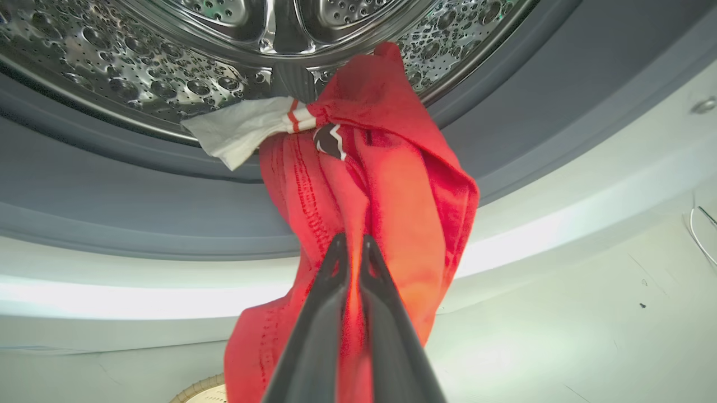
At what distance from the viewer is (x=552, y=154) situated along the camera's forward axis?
0.089 metres

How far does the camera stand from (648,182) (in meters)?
0.121

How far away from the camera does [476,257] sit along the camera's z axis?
0.170 meters

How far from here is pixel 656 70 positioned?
0.068m

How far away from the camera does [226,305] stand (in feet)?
0.558

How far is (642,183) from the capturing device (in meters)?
0.122

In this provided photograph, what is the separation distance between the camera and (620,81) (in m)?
0.074

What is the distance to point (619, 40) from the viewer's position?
73 millimetres
